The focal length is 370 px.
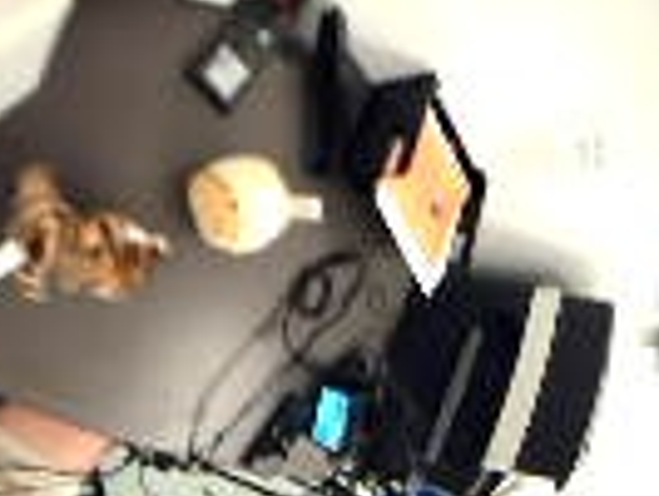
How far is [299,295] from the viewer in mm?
618

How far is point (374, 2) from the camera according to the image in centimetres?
53.9

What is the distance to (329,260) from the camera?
666mm

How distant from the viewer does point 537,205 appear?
0.877 metres

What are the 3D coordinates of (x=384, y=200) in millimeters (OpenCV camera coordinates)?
(89, -74, 609)

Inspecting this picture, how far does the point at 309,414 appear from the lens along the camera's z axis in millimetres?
687

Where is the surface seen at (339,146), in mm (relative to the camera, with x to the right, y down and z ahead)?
(19, -163, 596)

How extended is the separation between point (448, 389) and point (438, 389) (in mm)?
31

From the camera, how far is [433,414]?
3.404ft

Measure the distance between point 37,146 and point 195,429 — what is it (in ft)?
1.428

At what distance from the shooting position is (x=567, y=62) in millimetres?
502

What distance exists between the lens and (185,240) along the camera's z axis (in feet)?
1.507

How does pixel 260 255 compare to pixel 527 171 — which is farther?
pixel 527 171

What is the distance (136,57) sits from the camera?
377 millimetres

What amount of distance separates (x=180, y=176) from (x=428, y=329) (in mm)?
968

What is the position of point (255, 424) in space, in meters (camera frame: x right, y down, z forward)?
(-0.111, 0.294, 0.596)

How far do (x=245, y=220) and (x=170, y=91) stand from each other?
0.200 metres

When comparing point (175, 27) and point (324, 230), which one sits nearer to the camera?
point (175, 27)

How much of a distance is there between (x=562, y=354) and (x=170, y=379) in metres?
0.969

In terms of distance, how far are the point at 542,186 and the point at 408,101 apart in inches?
16.03

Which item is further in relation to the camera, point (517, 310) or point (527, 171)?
point (517, 310)

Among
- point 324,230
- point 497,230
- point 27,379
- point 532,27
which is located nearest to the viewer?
point 27,379

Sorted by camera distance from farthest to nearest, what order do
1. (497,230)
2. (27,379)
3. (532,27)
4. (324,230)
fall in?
(497,230) → (324,230) → (532,27) → (27,379)
